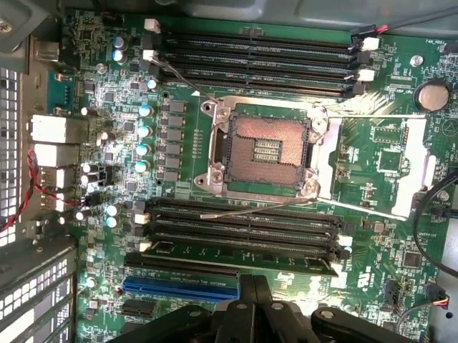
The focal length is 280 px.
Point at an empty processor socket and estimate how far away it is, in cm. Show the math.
Pixel: (261, 149)
Endpoints: (227, 148), (308, 155)
Size in pixels = sqrt((308 - 227)^2 + (155 - 148)^2) = 81 px
True size: about 6.0 cm
Distance = focal length * true size / size in pixels = 280 * 6.0 / 81 = 20.7 cm
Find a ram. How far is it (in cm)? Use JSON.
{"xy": [240, 251], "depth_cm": 21.3}
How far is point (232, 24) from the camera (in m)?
0.20
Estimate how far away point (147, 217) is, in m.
0.21
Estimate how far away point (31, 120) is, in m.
0.19
